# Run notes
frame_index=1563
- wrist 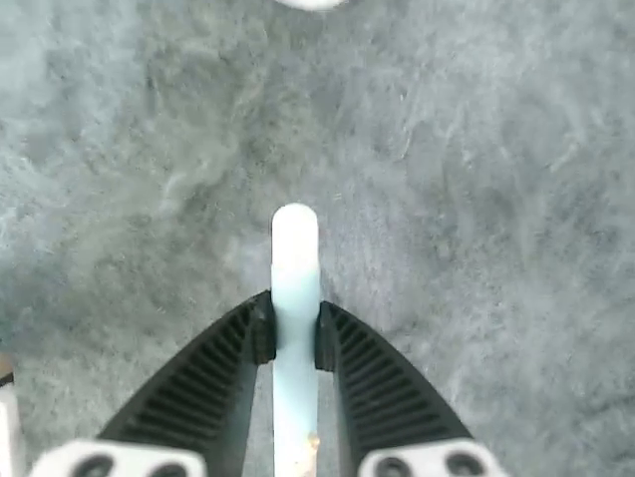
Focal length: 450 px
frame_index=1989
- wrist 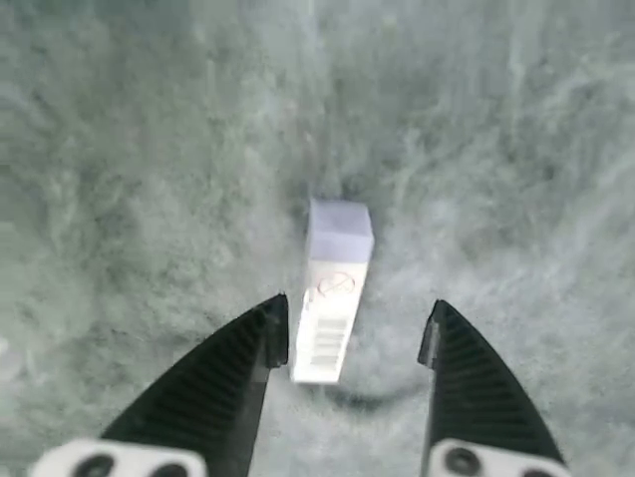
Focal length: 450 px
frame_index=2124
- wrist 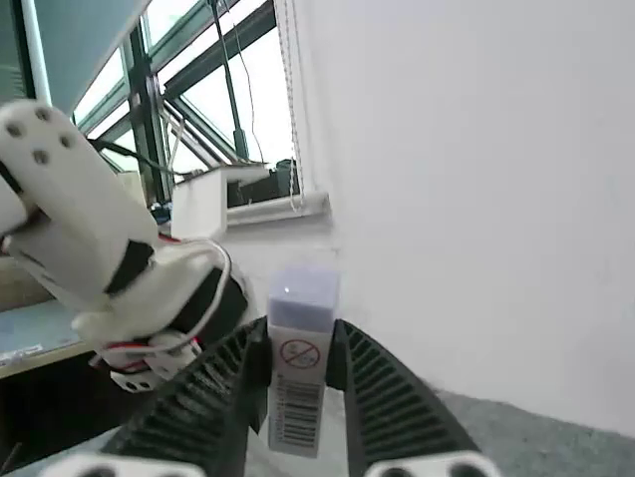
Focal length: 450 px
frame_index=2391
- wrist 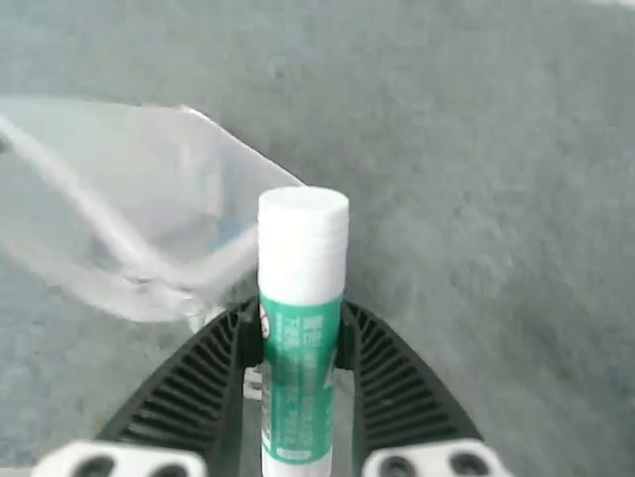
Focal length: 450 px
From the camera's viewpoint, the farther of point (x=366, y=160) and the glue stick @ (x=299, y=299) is point (x=366, y=160).
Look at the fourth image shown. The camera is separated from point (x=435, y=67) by 382 millimeters.
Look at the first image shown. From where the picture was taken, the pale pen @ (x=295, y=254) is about 123 millimeters away.
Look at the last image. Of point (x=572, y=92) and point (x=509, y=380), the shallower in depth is point (x=509, y=380).
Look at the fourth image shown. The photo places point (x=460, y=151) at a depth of 344 millimeters.
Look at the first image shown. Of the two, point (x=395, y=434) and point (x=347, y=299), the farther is point (x=347, y=299).
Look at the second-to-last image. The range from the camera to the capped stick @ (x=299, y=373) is 126 millimeters.
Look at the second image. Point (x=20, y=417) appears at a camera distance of 181 millimeters.
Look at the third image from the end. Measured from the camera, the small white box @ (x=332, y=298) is 118 millimeters away.
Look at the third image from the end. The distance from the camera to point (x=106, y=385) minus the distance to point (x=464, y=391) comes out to 75 millimeters.
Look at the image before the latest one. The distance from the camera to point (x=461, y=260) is 505 millimeters.
